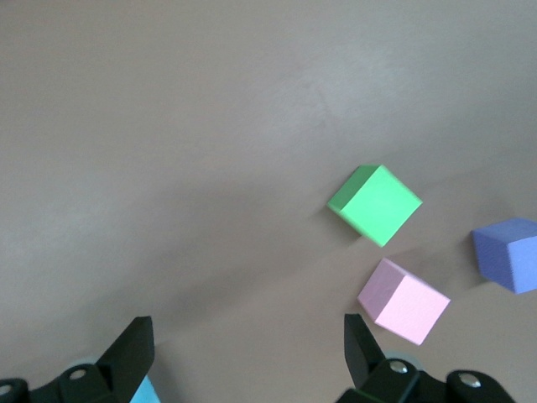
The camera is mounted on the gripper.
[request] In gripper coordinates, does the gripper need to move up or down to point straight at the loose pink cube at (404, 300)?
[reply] It's down.
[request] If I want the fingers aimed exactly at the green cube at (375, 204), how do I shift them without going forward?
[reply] Shift it 0.120 m right and 0.038 m up.
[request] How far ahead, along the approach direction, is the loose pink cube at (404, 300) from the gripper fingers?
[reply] About 0.171 m along the axis.
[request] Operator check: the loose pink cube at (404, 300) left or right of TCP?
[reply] Confirmed: right.
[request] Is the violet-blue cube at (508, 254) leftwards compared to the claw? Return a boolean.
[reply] false
